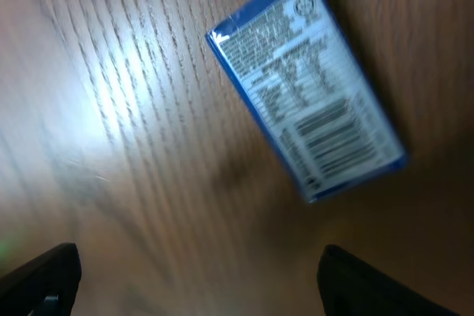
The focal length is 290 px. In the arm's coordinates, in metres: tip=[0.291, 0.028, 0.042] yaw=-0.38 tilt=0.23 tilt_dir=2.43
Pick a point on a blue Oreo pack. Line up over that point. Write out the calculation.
Blue Oreo pack: at (278, 44)
Going straight down, the gripper lands at: (218, 185)
Offset right in the picture: about 0.022 m
Offset up in the picture: about 0.067 m
Picture right, in the arm's axes = (cos(yaw), sin(yaw)) = (cos(-0.38), sin(-0.38)) = (0.929, -0.371)
Picture up, in the arm's axes = (-sin(yaw), cos(yaw)) = (0.371, 0.929)
Move = offset right * picture right + offset up * picture up = 0.022 * (0.929, -0.371) + 0.067 * (0.371, 0.929) = (0.045, 0.054) m
Goal = tip + move = (0.291, 0.028) + (0.045, 0.054) = (0.336, 0.082) m
Distance to move = sqrt(0.045^2 + 0.054^2) = 0.070 m
Already lined up (within 0.02 m)? 0.070 >= 0.02, so no
